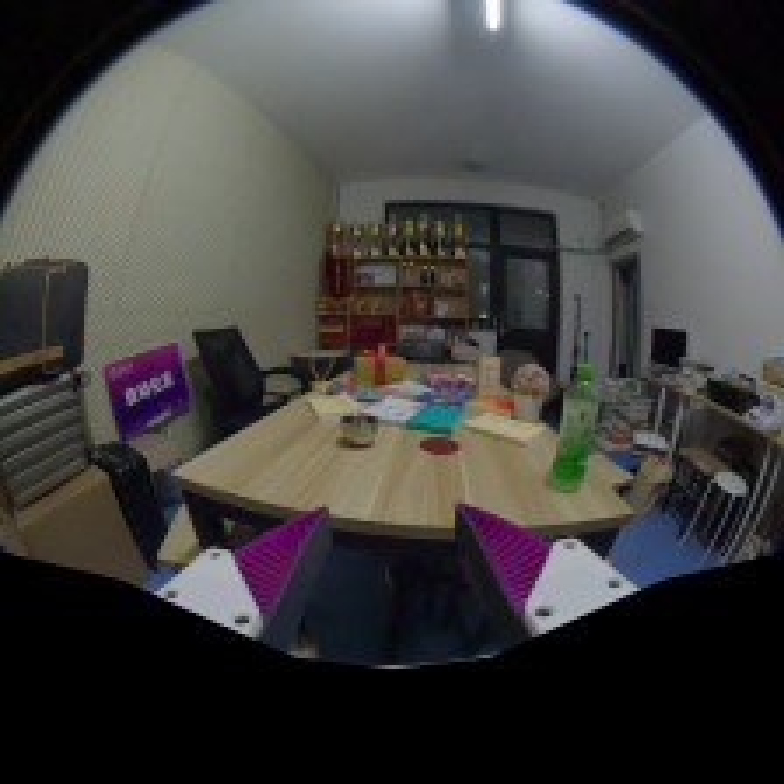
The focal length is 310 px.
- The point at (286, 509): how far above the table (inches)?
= 0.0
